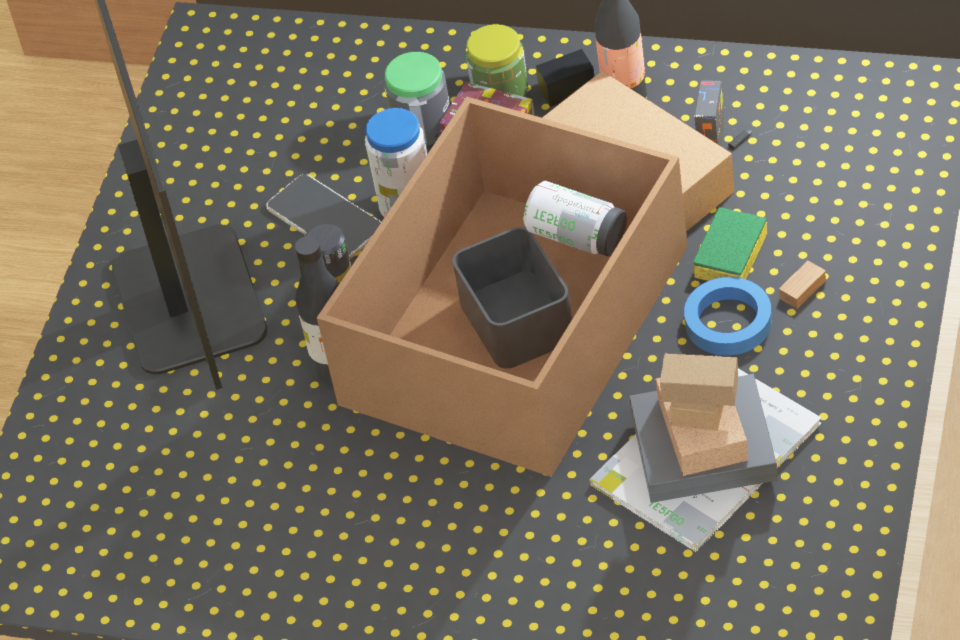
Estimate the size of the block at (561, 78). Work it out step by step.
Physical size ≈ 7.7 cm
Endpoints: (539, 87), (593, 67)
Size in the image = √((593 − 539)² + (87 − 67)²) = 58 px
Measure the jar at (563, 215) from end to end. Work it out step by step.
Physical size ≈ 12.5 cm
Endpoints: (527, 203), (622, 235)
Size in the image = √((622 − 527)² + (235 − 203)²) = 100 px
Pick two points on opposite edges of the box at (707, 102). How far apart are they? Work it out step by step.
Physical size ≈ 8.1 cm
Endpoints: (706, 80), (711, 140)
Size in the image = √((711 − 706)² + (140 − 80)²) = 60 px
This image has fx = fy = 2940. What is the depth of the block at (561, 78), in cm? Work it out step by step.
Distance from the camera = focal length × physical size ÷ size in the image = 2940 × 7.7 ÷ 58 = 390.3 cm
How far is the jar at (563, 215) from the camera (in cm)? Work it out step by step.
Distance from the camera = focal length × physical size ÷ size in the image = 2940 × 12.5 ÷ 100 = 367.5 cm
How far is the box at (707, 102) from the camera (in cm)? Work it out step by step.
Distance from the camera = focal length × physical size ÷ size in the image = 2940 × 8.1 ÷ 60 = 396.9 cm
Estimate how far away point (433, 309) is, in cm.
377.1
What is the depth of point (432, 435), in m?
3.637
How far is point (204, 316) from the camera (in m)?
3.800
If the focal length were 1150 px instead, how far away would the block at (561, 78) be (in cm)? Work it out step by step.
Distance from the camera = focal length × physical size ÷ size in the image = 1150 × 7.7 ÷ 58 = 152.7 cm
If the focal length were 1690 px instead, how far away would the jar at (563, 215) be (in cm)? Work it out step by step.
Distance from the camera = focal length × physical size ÷ size in the image = 1690 × 12.5 ÷ 100 = 211.2 cm
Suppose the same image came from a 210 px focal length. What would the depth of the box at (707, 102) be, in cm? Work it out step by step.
Distance from the camera = focal length × physical size ÷ size in the image = 210 × 8.1 ÷ 60 = 28.4 cm
